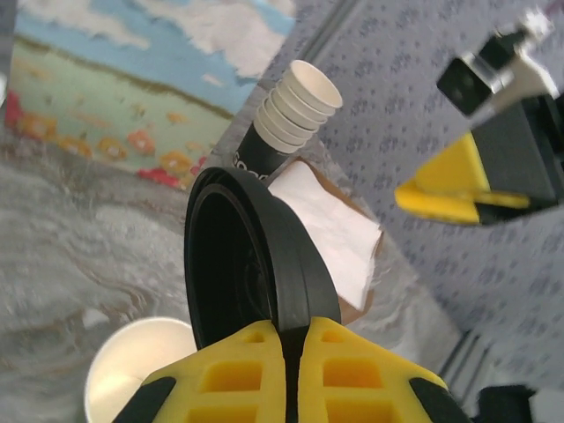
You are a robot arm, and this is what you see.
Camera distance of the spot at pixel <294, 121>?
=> 47.1 centimeters.
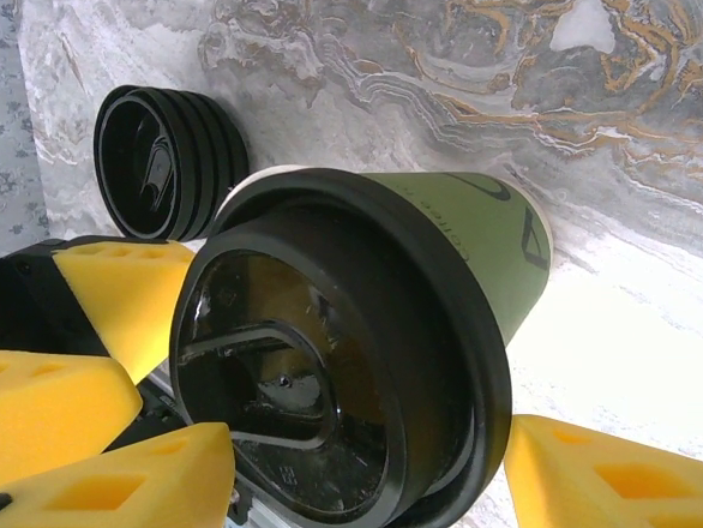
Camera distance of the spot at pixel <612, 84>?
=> 15.8 centimeters.
